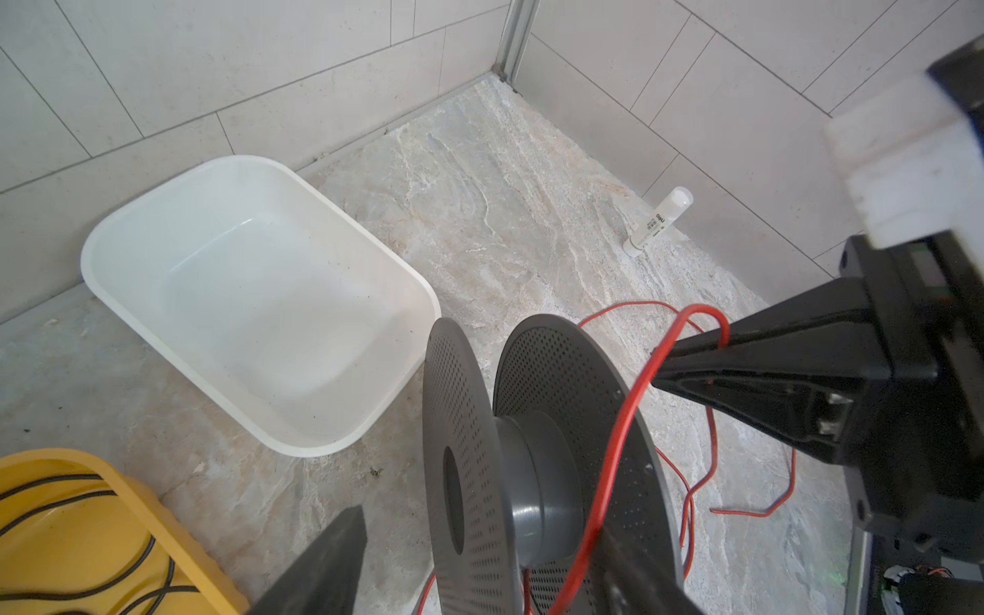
**Question:** How would the fingertips need to move, in m along the camera axes x right, y forward, z up, to reach the white tube? Give x, y, z.
**Answer:** [0.234, 0.299, 0.187]

**Question:** State the position of the dark grey perforated plastic spool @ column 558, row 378 relative to the fingertips of the gripper as x, y, z values in m, with the camera axes being x right, y forward, z up.
**Answer:** [0.048, 0.100, 0.023]

